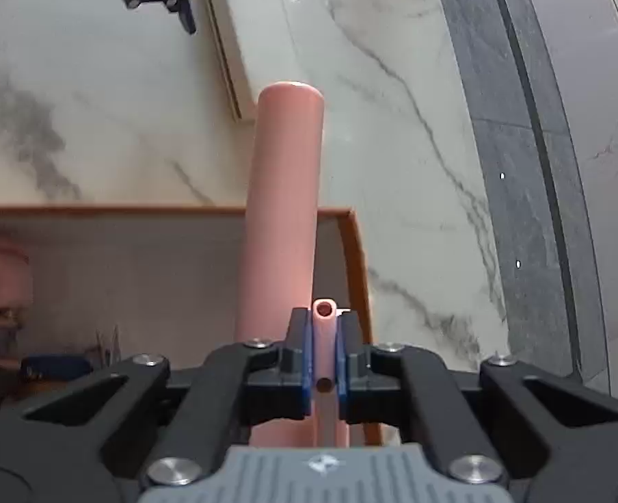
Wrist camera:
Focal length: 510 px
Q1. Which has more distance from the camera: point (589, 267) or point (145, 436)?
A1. Point (589, 267).

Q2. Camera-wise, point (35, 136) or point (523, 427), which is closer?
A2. Point (523, 427).

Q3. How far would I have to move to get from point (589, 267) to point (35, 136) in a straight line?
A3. 160.8 centimeters.

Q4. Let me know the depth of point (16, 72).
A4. 29.1 centimeters.

